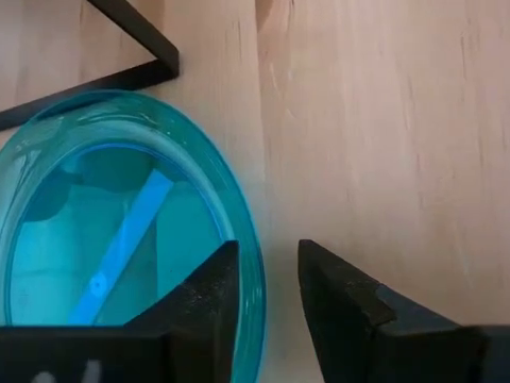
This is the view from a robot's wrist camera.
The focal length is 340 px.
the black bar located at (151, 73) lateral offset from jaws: left by 49 mm
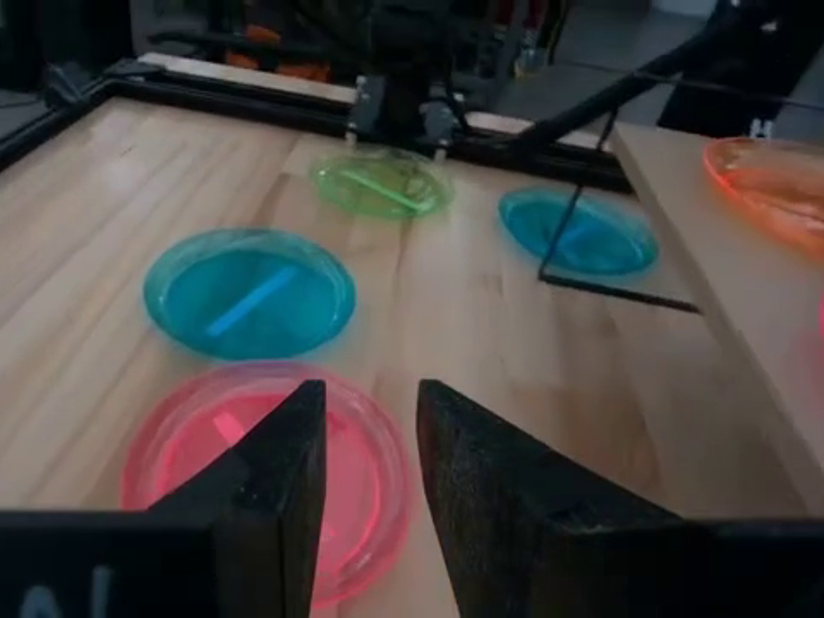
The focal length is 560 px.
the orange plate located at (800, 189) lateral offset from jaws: right by 272 mm
